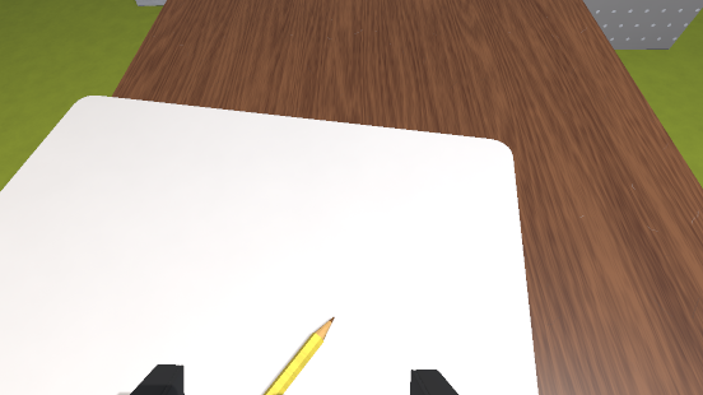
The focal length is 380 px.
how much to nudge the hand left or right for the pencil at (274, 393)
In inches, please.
0.6 inches left to line up with the pencil at (274, 393).
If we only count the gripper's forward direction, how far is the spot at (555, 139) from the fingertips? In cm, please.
22.5 centimetres along the approach axis.
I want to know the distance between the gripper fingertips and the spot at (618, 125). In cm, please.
Something like 38.0 centimetres.
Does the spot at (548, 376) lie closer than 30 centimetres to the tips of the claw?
yes
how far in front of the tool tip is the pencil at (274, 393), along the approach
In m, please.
Around 0.098 metres to go.
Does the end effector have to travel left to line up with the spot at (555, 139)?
no
